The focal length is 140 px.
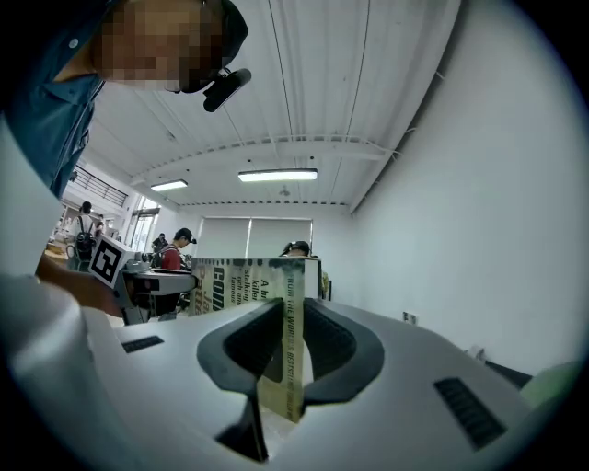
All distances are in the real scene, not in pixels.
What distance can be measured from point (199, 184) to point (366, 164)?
116.21 inches

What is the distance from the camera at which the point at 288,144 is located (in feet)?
5.32

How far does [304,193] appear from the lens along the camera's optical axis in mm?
2678

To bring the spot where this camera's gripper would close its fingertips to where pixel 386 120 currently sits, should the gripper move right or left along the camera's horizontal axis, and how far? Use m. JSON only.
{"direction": "right", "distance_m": 1.054}

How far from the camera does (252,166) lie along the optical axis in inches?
77.60

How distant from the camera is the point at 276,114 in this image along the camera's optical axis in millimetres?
1220

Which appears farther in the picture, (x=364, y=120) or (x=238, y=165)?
(x=238, y=165)

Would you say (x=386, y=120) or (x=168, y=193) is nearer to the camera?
(x=386, y=120)

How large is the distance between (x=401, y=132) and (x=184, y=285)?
6.880 ft

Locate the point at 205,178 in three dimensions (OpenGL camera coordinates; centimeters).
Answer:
(-158.1, 95.8, -209.8)

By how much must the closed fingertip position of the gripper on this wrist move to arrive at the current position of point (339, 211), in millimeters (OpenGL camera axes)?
(1110, 587, -3268)

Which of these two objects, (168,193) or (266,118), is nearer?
(266,118)

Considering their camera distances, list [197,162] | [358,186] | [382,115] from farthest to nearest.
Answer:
[358,186] → [197,162] → [382,115]

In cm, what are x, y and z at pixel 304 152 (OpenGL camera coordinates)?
(11.9, 108.5, -171.8)

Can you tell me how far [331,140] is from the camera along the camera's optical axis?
1.54 meters

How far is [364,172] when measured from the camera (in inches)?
81.09

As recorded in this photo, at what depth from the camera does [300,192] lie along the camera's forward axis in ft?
8.72

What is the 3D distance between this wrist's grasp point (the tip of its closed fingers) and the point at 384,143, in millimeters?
2190

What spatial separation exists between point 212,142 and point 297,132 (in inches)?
44.09

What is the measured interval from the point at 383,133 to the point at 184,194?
3.72 metres

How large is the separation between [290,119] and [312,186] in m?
1.31

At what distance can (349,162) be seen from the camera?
6.171 feet

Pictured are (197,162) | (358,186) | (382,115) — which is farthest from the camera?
(358,186)

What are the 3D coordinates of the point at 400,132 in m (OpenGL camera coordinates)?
(1.195, 1.139, -1.131)

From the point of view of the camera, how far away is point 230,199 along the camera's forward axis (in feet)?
9.17

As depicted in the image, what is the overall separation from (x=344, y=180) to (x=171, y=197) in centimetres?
373.5
